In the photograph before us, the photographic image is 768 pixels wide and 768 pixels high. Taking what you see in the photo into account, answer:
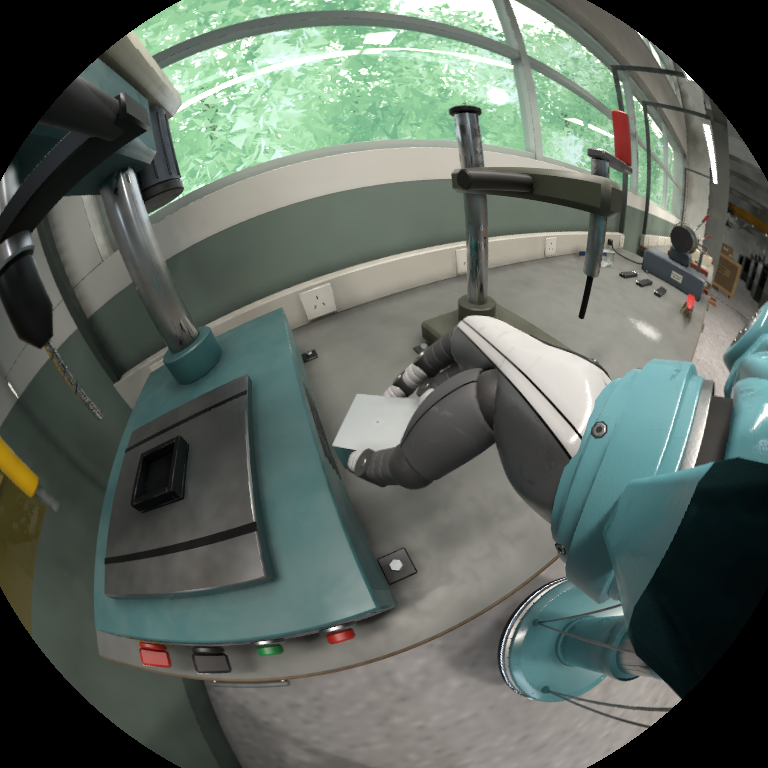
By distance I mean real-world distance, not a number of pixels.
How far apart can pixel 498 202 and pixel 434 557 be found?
956mm

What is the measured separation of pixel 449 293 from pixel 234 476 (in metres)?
0.63

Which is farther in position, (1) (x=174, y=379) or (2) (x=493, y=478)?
(1) (x=174, y=379)

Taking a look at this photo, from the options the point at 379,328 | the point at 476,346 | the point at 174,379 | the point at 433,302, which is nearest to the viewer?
the point at 476,346

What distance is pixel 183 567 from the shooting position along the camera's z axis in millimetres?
123

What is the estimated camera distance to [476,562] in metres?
0.21

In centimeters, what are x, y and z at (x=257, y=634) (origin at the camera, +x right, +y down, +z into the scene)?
(-8.4, 16.7, 10.2)

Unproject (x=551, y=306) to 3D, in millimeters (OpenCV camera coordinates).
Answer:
(415, -192, 538)

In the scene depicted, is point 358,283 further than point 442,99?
No

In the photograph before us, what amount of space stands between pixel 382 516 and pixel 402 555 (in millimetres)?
53

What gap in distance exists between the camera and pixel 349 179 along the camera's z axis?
0.50 meters

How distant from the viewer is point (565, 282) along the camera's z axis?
0.64 meters

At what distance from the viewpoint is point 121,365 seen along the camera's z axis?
0.48m

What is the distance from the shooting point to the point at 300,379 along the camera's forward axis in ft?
1.04

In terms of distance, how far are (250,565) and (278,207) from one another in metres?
0.66

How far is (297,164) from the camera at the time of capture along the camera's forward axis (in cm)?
42.9

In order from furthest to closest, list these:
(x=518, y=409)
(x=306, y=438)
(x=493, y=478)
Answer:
1. (x=493, y=478)
2. (x=306, y=438)
3. (x=518, y=409)

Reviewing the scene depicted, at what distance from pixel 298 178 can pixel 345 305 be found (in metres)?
0.35

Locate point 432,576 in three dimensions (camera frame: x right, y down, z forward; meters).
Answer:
(0.048, 0.191, 0.208)

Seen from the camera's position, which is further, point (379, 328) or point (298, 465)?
point (379, 328)

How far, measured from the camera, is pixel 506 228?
73.9 cm

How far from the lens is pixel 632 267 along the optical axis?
0.75 m

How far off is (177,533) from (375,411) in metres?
0.20
